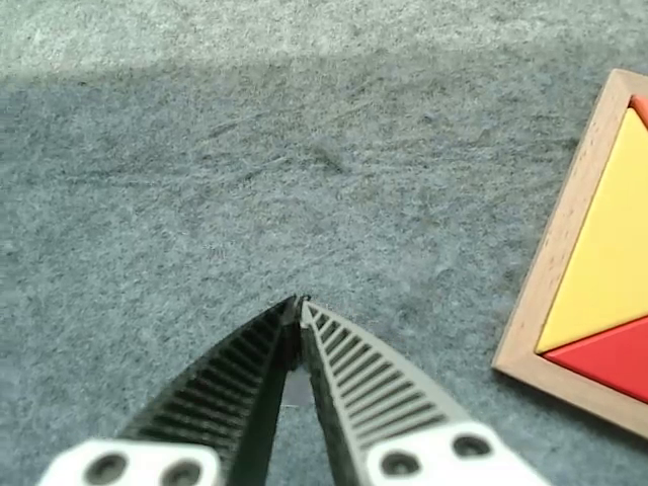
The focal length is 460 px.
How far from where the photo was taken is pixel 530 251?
164mm

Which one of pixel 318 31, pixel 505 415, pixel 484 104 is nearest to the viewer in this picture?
pixel 505 415

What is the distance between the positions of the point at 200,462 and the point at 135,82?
19.0 cm

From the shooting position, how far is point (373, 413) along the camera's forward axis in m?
0.08

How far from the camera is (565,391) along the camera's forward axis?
14.4cm

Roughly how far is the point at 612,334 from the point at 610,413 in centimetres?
2.4

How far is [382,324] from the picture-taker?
165 mm

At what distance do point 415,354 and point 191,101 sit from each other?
143 millimetres

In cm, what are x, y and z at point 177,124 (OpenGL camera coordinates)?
(-6.4, 5.2, -20.2)

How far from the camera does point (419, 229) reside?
172mm

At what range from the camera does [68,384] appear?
6.94 inches

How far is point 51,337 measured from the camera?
0.18m

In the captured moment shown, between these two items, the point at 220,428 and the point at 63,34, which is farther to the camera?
the point at 63,34

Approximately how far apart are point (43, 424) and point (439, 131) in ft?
0.62

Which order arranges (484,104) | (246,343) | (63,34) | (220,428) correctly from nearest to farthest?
(220,428), (246,343), (484,104), (63,34)

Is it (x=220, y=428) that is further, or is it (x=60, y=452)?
(x=60, y=452)

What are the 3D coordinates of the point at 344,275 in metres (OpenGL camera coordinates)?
(0.008, -0.012, -0.172)

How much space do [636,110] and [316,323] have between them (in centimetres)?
13.9

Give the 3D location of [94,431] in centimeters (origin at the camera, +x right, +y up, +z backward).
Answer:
(-8.5, -7.0, -17.0)

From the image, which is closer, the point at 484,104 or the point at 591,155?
the point at 591,155

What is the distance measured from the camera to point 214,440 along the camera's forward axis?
3.13 inches

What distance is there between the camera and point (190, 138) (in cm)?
19.9

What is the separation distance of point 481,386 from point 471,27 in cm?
14.4
